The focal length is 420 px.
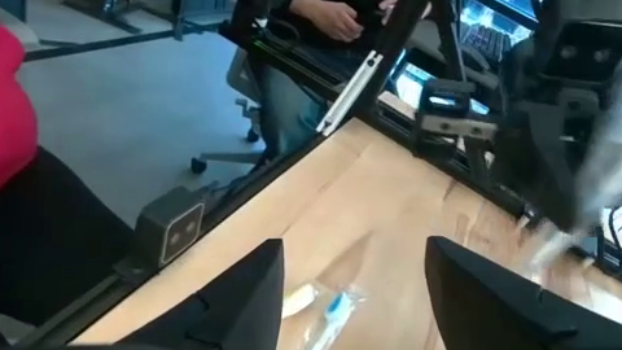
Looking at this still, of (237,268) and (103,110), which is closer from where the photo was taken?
(237,268)

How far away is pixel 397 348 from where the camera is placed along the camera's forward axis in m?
0.354

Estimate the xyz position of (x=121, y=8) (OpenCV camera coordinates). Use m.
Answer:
(-1.118, -0.981, 2.501)

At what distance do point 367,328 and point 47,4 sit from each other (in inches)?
101.70

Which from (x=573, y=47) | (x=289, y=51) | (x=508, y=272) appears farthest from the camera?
(x=289, y=51)

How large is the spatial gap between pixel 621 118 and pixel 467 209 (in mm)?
385

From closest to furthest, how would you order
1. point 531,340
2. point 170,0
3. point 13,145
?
point 531,340, point 13,145, point 170,0

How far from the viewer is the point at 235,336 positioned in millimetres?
63

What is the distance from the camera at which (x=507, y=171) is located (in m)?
0.255

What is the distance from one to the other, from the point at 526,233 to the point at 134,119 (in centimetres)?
160.2

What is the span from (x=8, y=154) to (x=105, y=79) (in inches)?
61.26

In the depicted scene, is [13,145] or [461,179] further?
[461,179]

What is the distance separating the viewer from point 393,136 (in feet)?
2.182

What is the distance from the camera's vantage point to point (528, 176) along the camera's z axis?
23.4 centimetres

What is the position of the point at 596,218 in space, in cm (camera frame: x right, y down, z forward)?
(13.6, 2.1, 19.4)

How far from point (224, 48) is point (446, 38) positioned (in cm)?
227.3

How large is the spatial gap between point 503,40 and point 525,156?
1190mm

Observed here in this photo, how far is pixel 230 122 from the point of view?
2.009 metres

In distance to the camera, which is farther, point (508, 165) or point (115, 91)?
point (115, 91)

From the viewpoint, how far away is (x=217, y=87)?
2.223m

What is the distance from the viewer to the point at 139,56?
7.185ft

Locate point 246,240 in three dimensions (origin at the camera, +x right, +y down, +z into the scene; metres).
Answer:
(-0.058, 0.060, 0.386)

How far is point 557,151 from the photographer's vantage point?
0.220 metres
